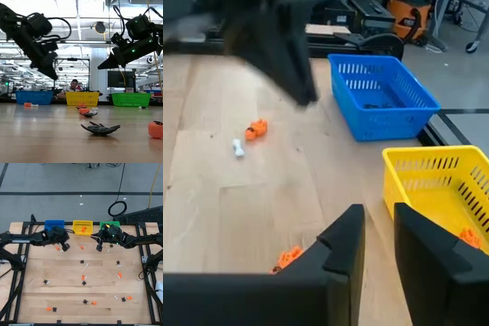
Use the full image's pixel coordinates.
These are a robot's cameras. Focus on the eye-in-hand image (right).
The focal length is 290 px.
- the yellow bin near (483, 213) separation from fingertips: 22.8 cm
